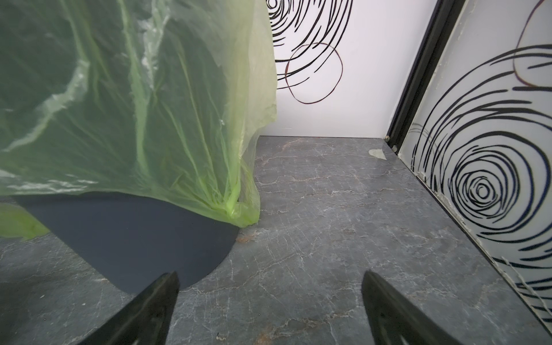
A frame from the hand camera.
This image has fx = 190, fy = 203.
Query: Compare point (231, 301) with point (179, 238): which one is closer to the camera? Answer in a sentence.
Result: That would be point (179, 238).
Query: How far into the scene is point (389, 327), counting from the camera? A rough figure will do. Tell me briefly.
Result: 8 cm, roughly.
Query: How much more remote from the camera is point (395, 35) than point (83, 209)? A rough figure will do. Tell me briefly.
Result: Estimated 27 cm.
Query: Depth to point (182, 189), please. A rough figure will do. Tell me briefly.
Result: Somewhere near 11 cm.
